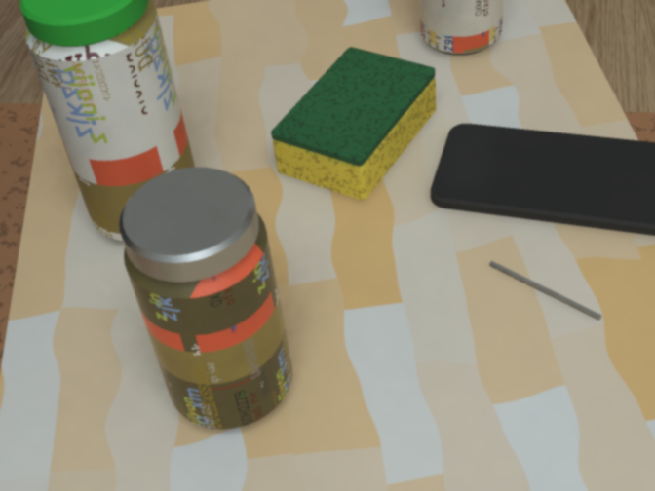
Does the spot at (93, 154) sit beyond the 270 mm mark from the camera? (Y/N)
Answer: Y
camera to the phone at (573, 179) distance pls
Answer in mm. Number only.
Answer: 554
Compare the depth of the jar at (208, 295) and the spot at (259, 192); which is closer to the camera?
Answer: jar at (208, 295)
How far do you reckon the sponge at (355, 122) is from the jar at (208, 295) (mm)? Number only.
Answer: 202
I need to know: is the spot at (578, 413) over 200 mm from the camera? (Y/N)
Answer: Y
